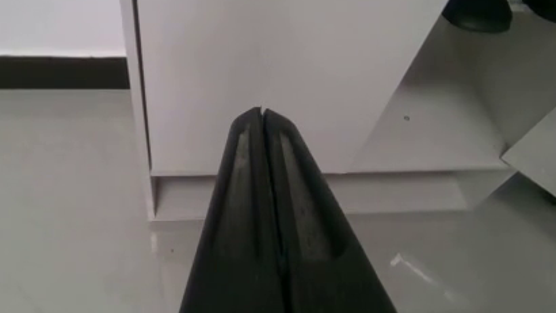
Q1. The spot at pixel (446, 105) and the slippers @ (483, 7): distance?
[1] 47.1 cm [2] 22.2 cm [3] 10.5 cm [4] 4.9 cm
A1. 2

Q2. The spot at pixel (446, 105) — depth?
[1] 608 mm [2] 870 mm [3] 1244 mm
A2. 1

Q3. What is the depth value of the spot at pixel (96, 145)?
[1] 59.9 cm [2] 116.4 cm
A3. 1

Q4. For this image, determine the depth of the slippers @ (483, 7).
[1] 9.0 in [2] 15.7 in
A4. 2

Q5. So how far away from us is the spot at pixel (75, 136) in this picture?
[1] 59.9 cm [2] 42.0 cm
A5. 1

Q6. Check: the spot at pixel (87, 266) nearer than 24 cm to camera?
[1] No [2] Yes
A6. 1

